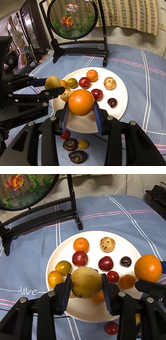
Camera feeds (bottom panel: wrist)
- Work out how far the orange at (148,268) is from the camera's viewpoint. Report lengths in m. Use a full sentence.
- The orange at (148,268) has a depth from the camera of 0.091 m.
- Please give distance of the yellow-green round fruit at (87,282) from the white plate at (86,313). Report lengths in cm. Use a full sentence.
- The actual distance between the yellow-green round fruit at (87,282) and the white plate at (86,313) is close to 13.3 cm.
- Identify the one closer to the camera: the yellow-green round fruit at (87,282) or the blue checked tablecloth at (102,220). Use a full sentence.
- Of the blue checked tablecloth at (102,220) and the yellow-green round fruit at (87,282), the one nearer the lens is the yellow-green round fruit.
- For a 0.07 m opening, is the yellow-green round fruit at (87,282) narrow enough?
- yes
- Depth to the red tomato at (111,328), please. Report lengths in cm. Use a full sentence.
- From the lens, the red tomato at (111,328) is about 14.9 cm away.
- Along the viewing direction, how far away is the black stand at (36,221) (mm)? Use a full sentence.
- From the viewpoint of this photo, the black stand at (36,221) is 352 mm away.
